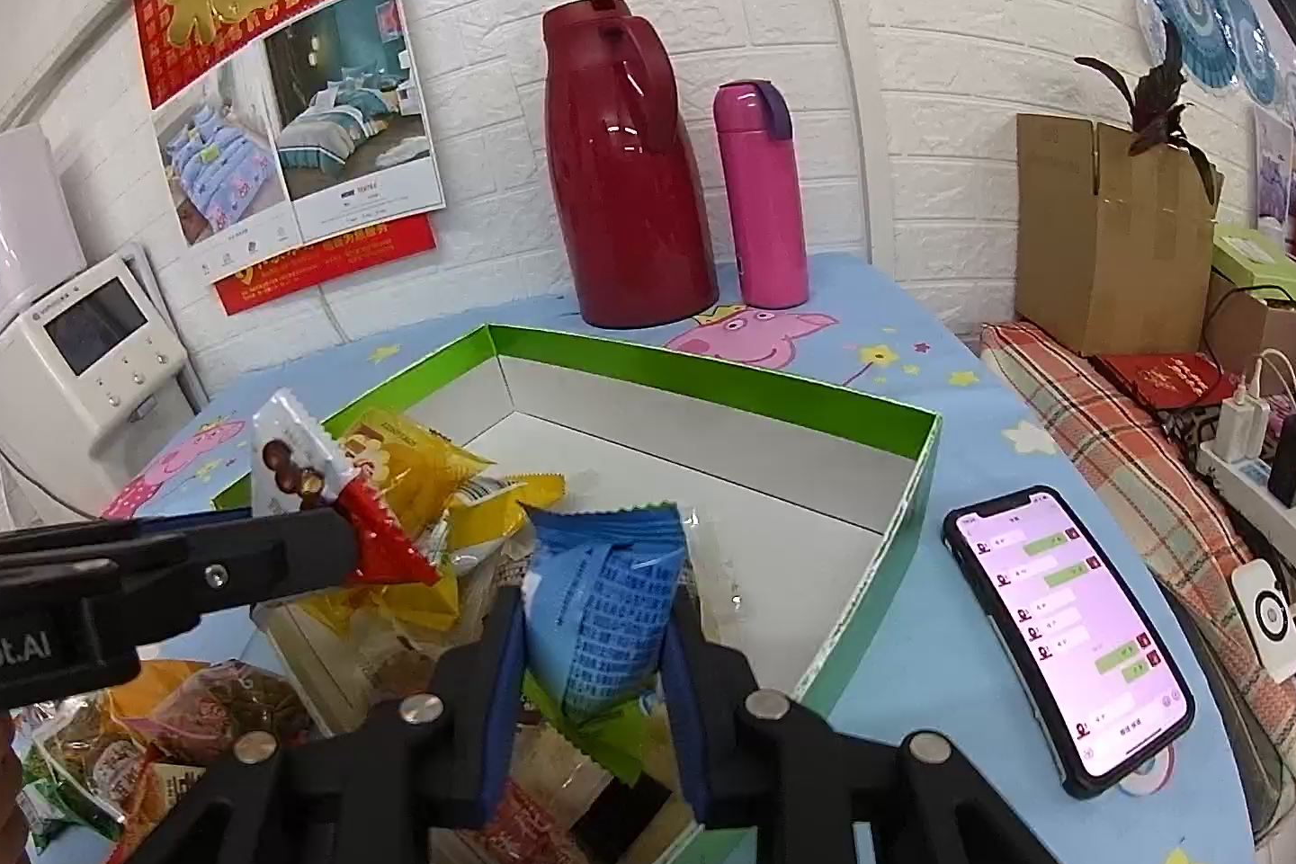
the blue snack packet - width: 3 cm
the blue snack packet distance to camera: 10 cm
